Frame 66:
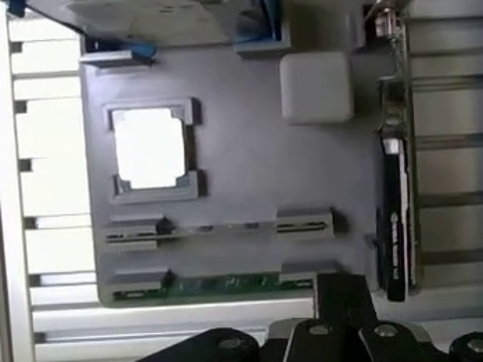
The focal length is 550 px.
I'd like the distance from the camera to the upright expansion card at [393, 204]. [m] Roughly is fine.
Around 0.28 m.
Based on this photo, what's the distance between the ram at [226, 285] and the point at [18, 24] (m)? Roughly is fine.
Around 0.22 m.
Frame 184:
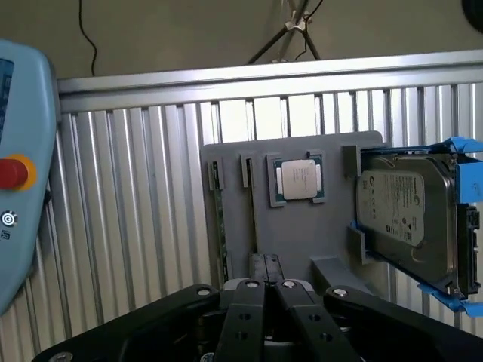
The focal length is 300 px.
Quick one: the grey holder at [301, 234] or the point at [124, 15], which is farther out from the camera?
The point at [124, 15].
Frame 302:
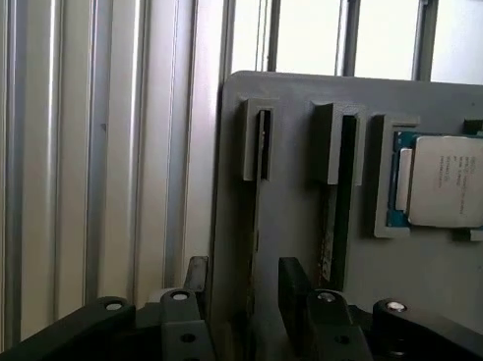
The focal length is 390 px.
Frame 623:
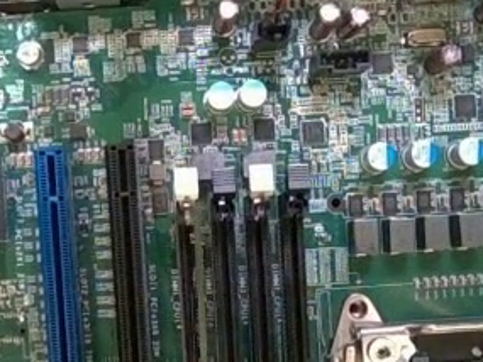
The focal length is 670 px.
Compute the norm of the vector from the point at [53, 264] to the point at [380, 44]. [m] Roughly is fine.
Around 0.12 m.
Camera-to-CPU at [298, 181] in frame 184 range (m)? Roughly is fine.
Around 0.33 m.
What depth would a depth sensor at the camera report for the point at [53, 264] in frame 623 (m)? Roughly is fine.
Around 0.19 m.
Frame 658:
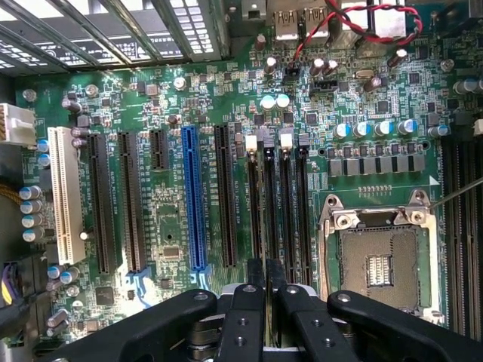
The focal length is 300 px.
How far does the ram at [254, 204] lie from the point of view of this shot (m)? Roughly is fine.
Around 0.19 m.
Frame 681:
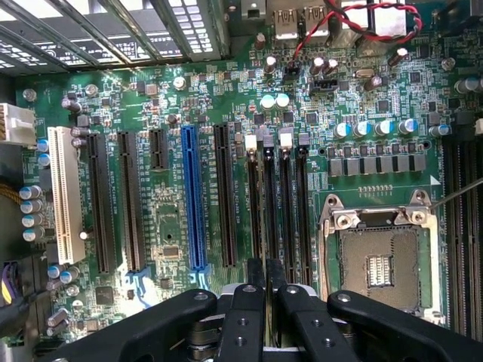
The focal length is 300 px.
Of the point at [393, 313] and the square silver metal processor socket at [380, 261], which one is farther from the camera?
The square silver metal processor socket at [380, 261].
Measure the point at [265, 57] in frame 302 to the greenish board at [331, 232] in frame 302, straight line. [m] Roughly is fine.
Around 0.09 m.
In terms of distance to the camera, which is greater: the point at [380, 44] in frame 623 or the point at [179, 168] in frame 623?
The point at [380, 44] in frame 623.
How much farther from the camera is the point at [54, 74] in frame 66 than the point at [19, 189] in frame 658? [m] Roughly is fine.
0.18 m.
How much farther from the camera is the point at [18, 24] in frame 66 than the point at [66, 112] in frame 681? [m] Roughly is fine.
0.18 m.
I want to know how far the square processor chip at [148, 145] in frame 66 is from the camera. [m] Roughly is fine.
Around 0.35 m.
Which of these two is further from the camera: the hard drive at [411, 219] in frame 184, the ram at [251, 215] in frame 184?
The ram.
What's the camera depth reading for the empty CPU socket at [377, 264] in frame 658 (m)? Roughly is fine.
Around 0.19 m.
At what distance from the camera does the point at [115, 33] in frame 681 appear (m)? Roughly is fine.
Around 0.20 m.
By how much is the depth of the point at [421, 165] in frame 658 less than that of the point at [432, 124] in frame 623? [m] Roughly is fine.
0.03 m.
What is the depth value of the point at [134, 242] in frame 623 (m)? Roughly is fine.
Around 0.19 m.
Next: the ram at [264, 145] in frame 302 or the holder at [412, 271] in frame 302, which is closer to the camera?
The ram.
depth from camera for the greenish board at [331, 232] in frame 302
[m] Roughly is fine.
Around 0.18 m.
